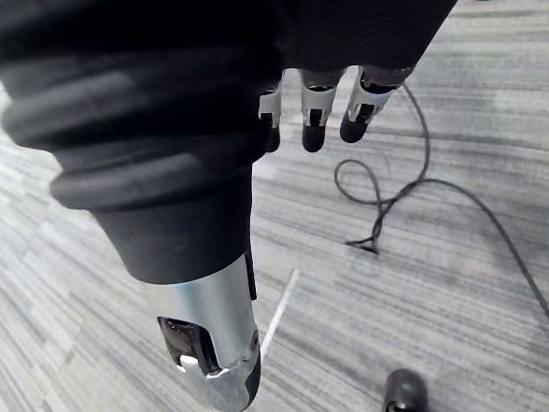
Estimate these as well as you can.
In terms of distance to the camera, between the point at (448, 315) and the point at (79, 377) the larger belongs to the point at (79, 377).
